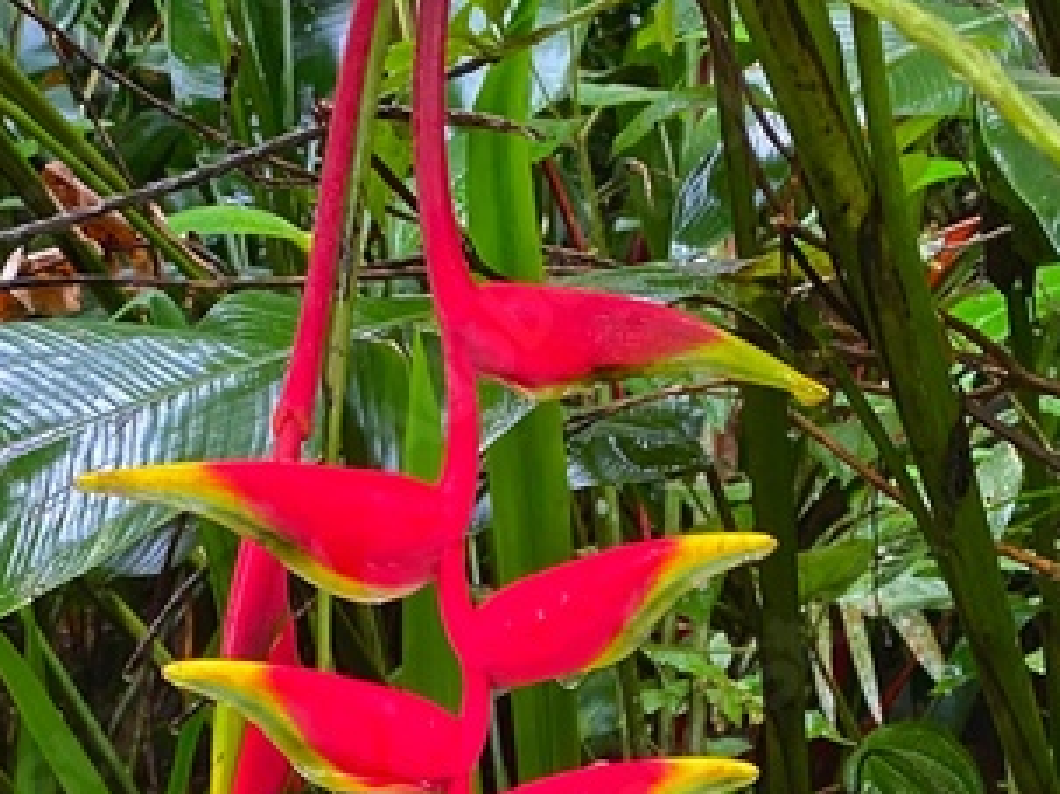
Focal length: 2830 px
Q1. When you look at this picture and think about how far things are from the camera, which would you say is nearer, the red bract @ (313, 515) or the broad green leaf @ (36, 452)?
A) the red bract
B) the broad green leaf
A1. A

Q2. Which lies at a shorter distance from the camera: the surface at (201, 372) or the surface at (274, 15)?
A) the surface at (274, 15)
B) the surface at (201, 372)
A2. B

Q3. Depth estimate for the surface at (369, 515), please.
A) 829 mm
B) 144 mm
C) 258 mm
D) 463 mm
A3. A

